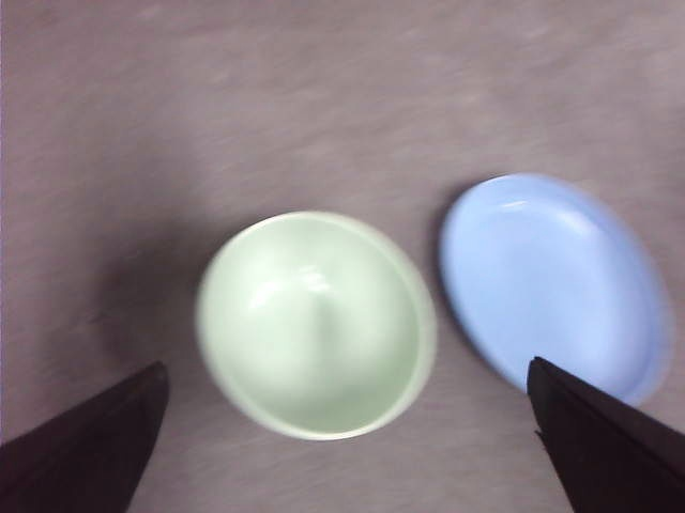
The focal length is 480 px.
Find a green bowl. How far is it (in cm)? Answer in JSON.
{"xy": [316, 323], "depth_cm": 33.9}
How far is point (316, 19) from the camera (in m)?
0.462
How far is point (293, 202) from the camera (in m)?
0.372
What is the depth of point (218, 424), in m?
0.292
